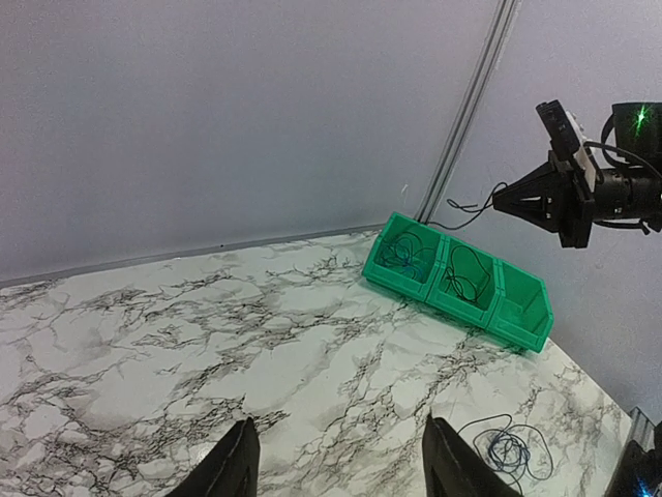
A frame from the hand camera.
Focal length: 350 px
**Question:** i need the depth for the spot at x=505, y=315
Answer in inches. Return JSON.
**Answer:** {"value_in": 25.8}

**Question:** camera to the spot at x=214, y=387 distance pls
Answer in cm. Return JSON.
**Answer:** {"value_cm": 38.0}

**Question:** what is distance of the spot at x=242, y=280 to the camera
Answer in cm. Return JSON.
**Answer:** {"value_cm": 54.9}

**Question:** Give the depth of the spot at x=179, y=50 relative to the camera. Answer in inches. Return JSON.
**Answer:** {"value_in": 14.9}

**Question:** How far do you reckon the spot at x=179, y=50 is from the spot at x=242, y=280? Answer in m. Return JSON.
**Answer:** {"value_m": 0.361}

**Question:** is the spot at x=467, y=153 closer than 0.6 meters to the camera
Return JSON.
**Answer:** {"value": false}

